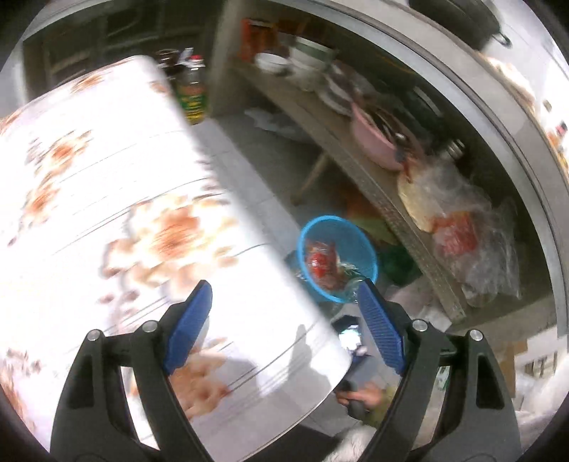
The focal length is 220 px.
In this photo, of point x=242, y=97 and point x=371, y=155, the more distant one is point x=242, y=97.
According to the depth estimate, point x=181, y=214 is 19.4 cm from the camera.
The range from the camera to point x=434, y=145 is 64.7 cm.
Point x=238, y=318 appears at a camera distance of 16.7 cm.
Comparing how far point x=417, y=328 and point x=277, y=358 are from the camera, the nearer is point x=417, y=328.
